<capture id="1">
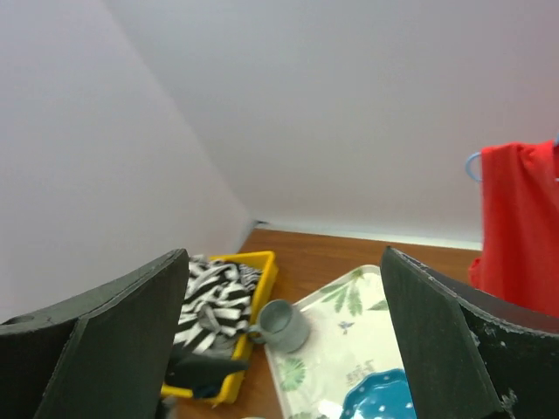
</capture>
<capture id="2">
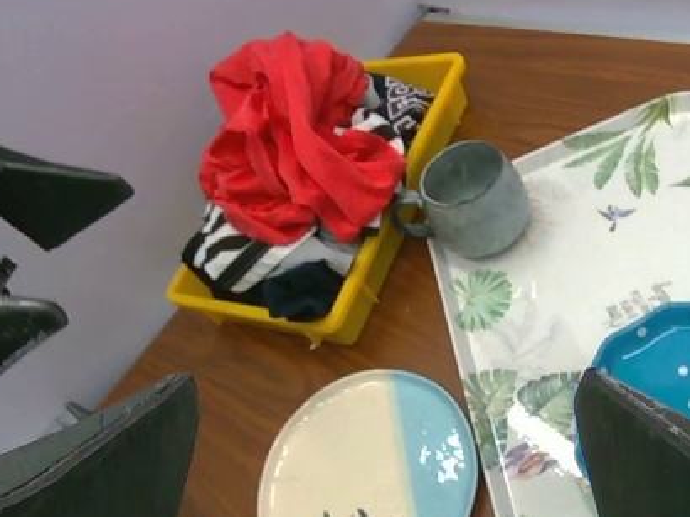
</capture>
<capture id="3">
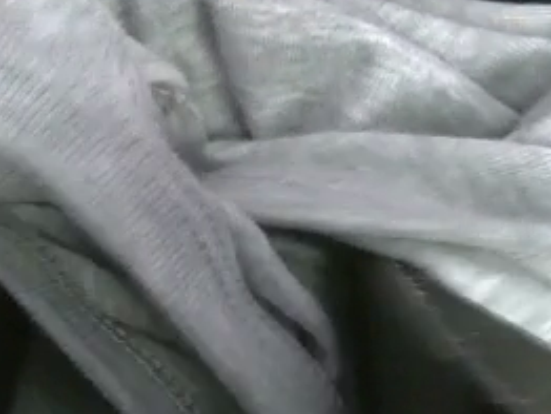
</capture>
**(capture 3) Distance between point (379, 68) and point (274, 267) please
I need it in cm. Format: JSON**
{"value_cm": 3.4}

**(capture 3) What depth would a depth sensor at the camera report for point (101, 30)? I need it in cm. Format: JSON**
{"value_cm": 11.0}

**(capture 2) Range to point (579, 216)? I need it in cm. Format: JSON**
{"value_cm": 62.3}

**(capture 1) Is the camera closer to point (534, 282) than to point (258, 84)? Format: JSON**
{"value": true}

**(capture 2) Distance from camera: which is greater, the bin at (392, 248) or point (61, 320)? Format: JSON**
{"value": "bin at (392, 248)"}

